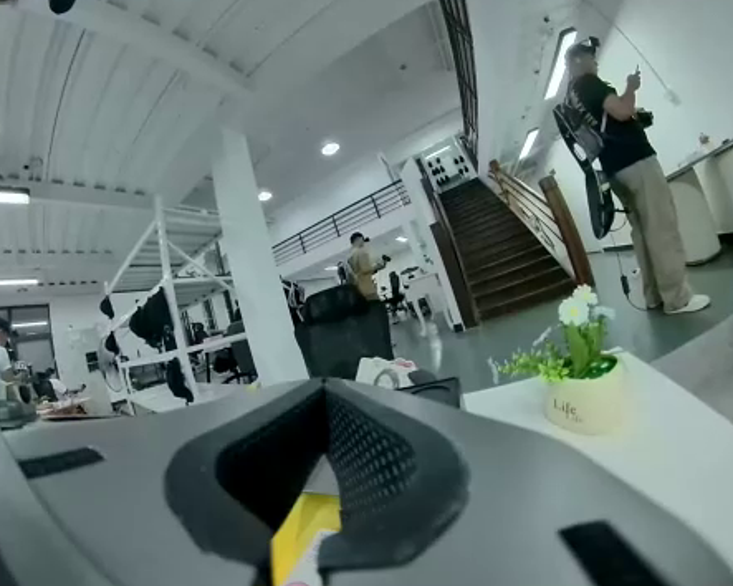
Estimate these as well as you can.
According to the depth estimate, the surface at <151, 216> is 2.5 m from the camera.
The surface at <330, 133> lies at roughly 5.9 m from the camera.
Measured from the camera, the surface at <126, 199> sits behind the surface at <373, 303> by 0.6 m.
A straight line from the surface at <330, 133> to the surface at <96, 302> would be 7.2 m long.
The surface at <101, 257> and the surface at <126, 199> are 2.1 m apart.
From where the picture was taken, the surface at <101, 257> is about 2.9 m away.
